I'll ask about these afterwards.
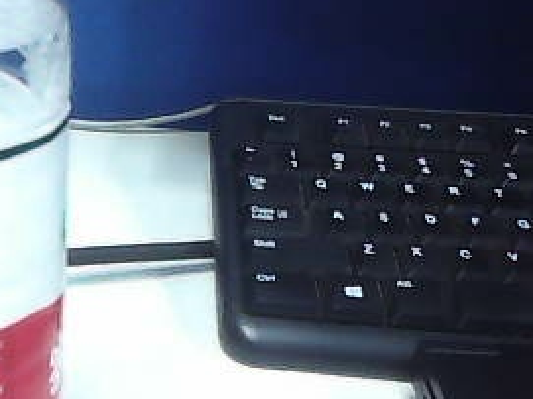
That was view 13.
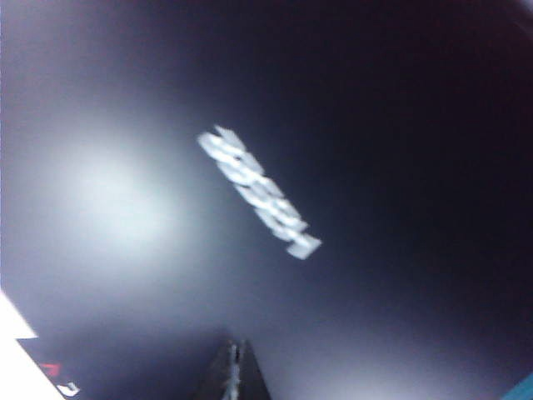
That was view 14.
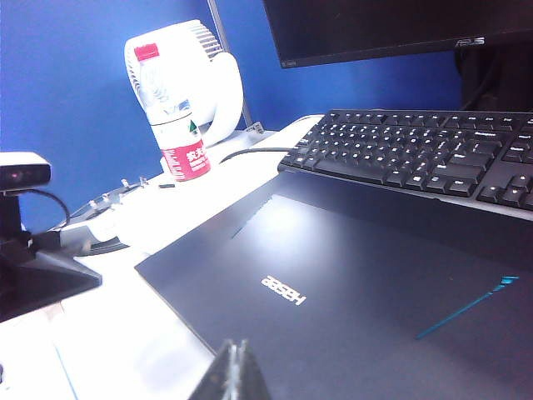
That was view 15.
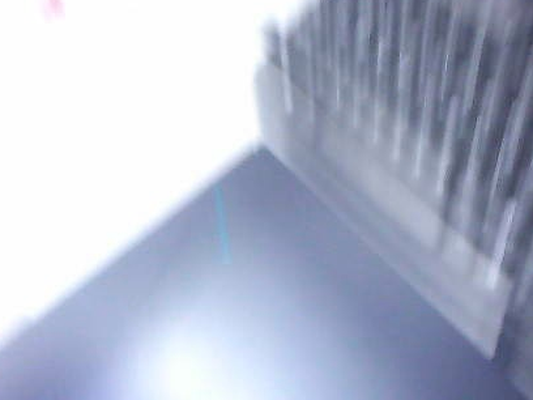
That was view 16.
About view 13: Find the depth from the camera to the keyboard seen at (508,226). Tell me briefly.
The keyboard seen at (508,226) sits about 371 millimetres away.
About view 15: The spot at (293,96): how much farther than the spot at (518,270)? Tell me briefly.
The spot at (293,96) sits 579 millimetres further back.
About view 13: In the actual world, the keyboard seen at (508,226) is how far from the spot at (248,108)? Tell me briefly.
About 126 millimetres.
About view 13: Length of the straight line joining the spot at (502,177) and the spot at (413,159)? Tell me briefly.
Roughly 38 millimetres in a straight line.
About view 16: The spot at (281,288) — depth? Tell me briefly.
367 millimetres, roughly.
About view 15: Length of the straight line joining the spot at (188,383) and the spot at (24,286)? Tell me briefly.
About 162 millimetres apart.
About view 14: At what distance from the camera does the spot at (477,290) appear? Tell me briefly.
197 millimetres or so.
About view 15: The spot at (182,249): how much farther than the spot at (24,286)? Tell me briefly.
My estimate is 114 millimetres.
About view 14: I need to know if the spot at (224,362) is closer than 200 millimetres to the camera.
yes
